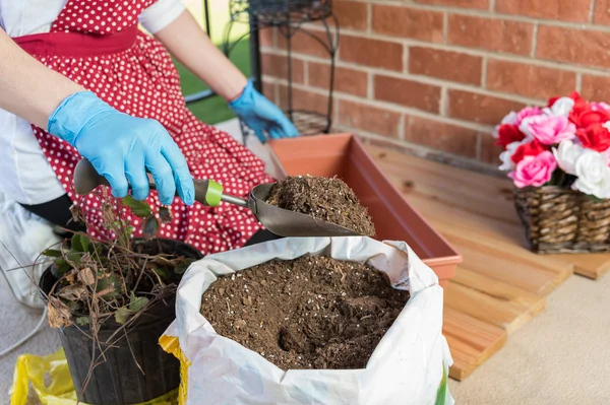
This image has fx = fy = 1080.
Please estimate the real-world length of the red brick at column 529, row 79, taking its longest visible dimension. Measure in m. 0.16
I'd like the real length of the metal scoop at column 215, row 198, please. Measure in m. 0.38
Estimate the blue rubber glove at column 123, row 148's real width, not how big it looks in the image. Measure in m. 0.09
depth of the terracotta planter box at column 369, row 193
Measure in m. 1.83
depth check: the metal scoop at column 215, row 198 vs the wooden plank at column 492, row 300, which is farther wooden plank
